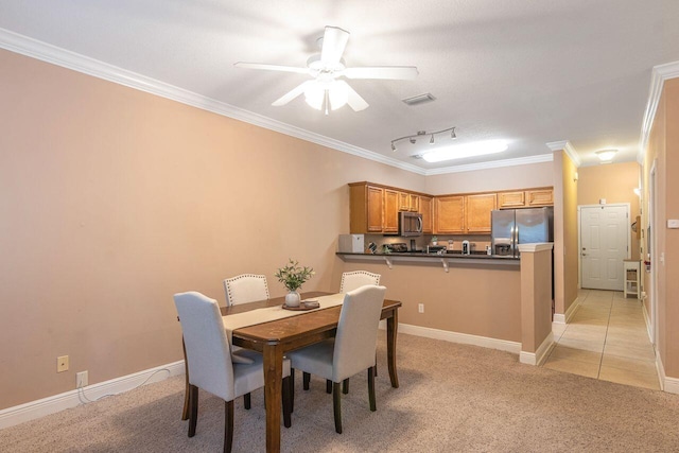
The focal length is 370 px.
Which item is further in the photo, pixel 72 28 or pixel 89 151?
pixel 89 151

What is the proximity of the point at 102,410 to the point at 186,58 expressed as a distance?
272 centimetres

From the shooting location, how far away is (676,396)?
2.92m

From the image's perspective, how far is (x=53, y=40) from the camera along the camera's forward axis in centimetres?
261

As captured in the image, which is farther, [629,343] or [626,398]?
[629,343]

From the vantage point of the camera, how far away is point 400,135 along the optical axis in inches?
196

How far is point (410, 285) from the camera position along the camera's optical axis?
477cm

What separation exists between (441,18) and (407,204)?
428 centimetres

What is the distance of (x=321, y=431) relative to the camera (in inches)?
96.3

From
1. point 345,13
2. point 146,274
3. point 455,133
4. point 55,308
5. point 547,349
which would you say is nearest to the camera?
point 345,13

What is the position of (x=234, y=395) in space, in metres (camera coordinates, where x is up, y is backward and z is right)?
(-0.99, -2.17, -0.61)

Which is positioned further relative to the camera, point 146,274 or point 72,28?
point 146,274

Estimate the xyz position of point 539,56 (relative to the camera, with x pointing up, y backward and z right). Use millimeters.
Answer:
(1290, -2809, 1519)

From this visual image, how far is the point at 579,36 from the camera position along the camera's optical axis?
2521 millimetres

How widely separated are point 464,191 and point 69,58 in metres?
6.25

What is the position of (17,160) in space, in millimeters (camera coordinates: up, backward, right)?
(459, -2582, -2249)

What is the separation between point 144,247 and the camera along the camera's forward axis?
3.23 metres

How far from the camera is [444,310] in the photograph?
4496 millimetres

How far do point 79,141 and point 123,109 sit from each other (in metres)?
0.46

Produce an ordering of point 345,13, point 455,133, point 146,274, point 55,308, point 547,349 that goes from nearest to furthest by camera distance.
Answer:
point 345,13, point 55,308, point 146,274, point 547,349, point 455,133

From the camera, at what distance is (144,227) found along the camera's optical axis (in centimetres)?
324

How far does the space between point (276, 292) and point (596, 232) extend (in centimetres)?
726

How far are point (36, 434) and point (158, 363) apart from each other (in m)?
0.99
